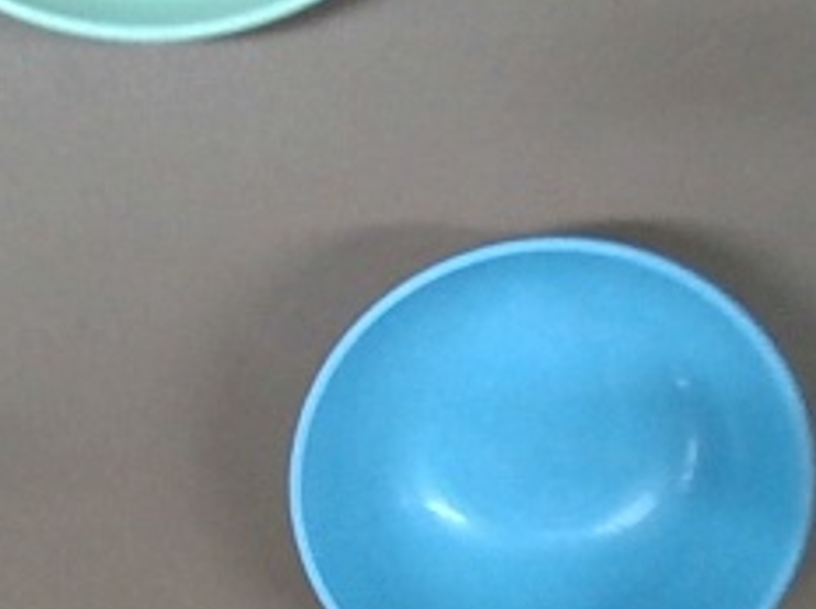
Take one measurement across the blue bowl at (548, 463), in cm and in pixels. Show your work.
True size ≈ 13.5 cm
Opposite edges: (292, 481), (814, 481)
Size in the image = 814 - 292 = 522 px
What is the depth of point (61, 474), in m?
0.42
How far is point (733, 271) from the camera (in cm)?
38.5
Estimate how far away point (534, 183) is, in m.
0.38
